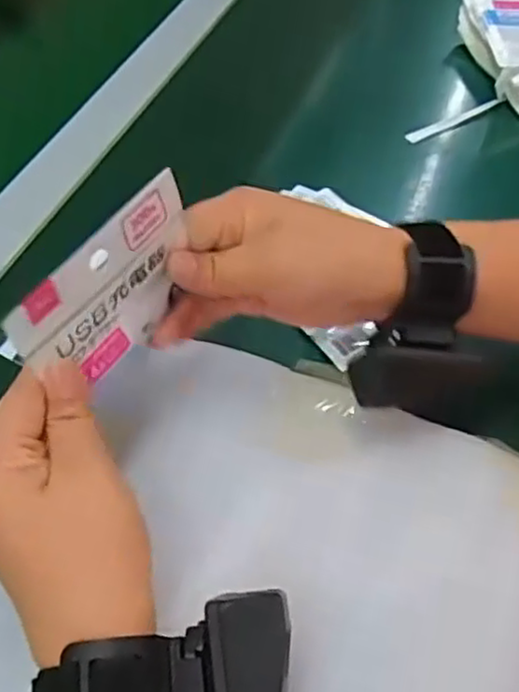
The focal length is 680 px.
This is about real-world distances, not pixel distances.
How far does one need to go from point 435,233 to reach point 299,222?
6.8 cm

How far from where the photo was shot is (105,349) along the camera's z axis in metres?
0.30

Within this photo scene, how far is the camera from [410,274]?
0.33 metres

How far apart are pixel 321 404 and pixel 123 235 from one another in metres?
0.17

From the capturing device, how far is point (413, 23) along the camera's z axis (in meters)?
1.15

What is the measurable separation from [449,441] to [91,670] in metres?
0.23

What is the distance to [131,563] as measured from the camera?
0.816 ft

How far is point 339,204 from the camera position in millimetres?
509

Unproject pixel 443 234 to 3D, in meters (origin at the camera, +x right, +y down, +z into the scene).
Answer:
(0.089, -0.054, 0.338)

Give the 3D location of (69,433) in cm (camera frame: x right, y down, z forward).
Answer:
(-7.9, 3.7, 27.5)

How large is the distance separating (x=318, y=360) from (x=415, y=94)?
3.364 feet

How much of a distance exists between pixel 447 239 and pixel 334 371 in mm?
116

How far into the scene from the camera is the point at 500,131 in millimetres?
589

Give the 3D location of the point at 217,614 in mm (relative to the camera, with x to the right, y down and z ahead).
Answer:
(-16, 98, 246)

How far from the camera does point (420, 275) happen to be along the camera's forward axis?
331 millimetres

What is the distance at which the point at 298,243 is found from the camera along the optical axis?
0.32 metres

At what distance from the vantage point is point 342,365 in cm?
42.1

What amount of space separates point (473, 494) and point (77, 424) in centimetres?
21.1
